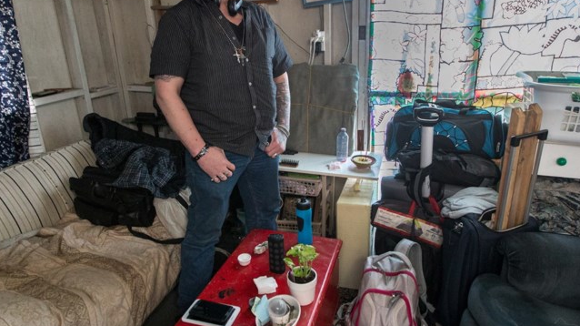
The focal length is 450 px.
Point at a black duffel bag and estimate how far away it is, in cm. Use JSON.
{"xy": [111, 200], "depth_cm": 204.8}
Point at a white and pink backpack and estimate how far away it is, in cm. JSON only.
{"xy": [390, 308], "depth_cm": 163.3}
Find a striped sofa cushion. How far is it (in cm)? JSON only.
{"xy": [26, 195], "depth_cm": 207.1}
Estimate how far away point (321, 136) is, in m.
2.43
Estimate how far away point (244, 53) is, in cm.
170.7
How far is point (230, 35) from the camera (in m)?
1.68
